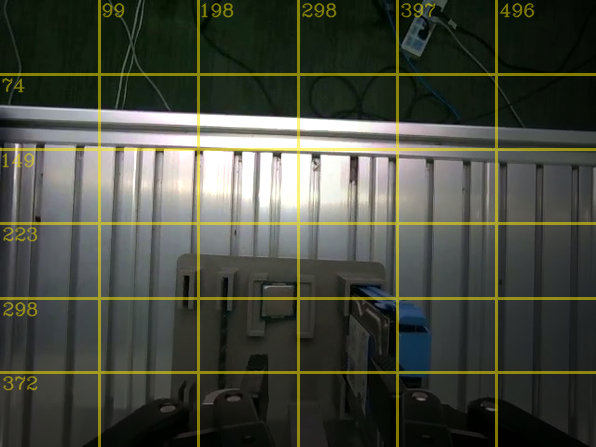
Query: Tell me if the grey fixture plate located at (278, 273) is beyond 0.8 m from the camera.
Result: no
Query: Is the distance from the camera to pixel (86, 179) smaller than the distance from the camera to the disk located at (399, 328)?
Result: no
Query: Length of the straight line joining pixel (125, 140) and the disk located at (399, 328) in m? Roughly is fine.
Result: The segment joining pixel (125, 140) and the disk located at (399, 328) has a length of 0.32 m.
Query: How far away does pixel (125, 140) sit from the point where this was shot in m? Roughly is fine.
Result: Seen from the camera, pixel (125, 140) lies at a depth of 0.37 m.
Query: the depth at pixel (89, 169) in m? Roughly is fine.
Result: In this image, the depth of pixel (89, 169) is roughly 0.37 m.
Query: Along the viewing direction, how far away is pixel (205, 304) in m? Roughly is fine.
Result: Looking through the camera, pixel (205, 304) is about 0.36 m away.
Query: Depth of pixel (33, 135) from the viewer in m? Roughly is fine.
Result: The z-distance from the camera to pixel (33, 135) is 0.37 m.
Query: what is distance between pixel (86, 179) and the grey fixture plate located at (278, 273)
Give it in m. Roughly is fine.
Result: Going straight from pixel (86, 179) to the grey fixture plate located at (278, 273) covers 0.22 m.
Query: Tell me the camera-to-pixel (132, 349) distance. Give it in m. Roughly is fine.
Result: From the lens, pixel (132, 349) is about 0.37 m away.
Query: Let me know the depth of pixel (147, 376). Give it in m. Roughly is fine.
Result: Pixel (147, 376) lies at roughly 0.37 m from the camera.
